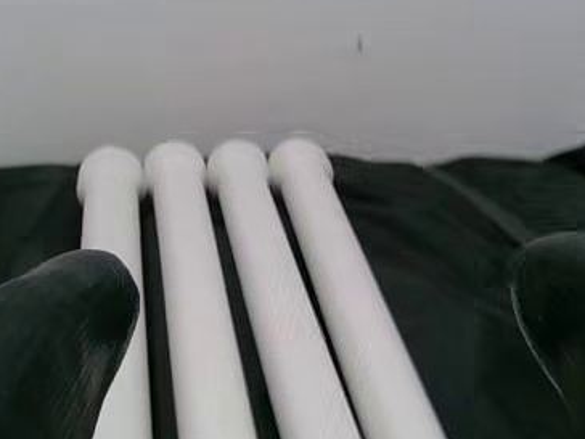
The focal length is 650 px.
1. Note to self: check how much farther the spot at 34,195 is from the camera than the spot at 267,262.
The difference in camera distance, the spot at 34,195 minus the spot at 267,262, is 111 millimetres.
2. Say how far the spot at 34,195 is from the spot at 196,346.
The segment joining the spot at 34,195 and the spot at 196,346 has a length of 230 millimetres.
3. How far back from the lens is the spot at 402,53?
The image puts the spot at 402,53 at a depth of 552 millimetres.
4. Distance between the spot at 235,180 and the spot at 214,287 please
The spot at 235,180 and the spot at 214,287 sit about 117 millimetres from each other.
5. is the camera less than 570 millimetres away from the spot at 214,287
Yep.
6. Is the spot at 187,24 further back in the scene than the spot at 235,180?
Yep.
7. Find the depth of the spot at 196,346.
The range from the camera to the spot at 196,346 is 285 millimetres.
